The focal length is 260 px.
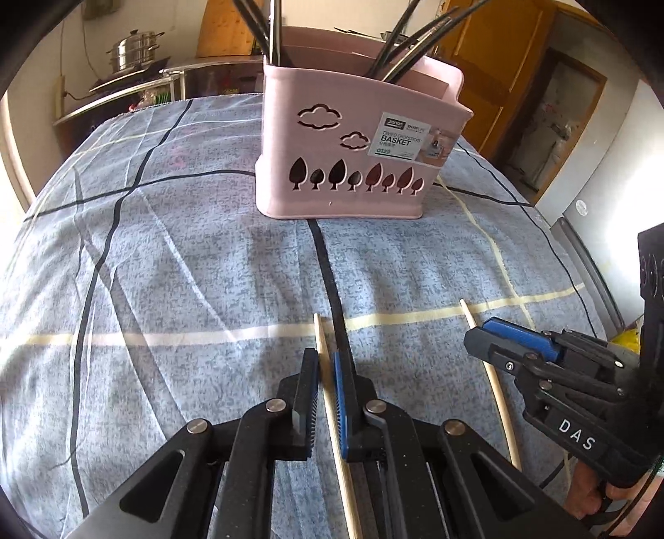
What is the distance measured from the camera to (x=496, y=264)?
0.20m

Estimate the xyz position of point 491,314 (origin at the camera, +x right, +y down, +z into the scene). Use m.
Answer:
(0.125, 0.018, 0.166)

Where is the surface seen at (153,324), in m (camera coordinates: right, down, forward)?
(-0.097, 0.019, 0.116)

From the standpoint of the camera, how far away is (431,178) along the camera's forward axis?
7.15 inches

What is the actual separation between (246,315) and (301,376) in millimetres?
52

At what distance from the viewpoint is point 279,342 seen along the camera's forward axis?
0.417ft

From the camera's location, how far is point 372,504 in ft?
0.28

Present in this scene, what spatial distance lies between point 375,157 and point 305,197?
58mm

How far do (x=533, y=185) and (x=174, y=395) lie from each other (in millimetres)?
4222

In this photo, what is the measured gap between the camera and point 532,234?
0.837 ft

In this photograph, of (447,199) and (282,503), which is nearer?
(282,503)

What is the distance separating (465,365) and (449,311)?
3.9cm

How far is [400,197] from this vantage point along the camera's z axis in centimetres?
19.4

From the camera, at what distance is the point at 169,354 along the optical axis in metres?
0.11

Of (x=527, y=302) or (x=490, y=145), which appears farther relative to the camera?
(x=490, y=145)

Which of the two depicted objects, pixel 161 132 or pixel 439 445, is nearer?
pixel 439 445

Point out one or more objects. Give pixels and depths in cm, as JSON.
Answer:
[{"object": "basket", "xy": [357, 141], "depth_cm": 14.3}]

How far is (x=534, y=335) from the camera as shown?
12.3 centimetres
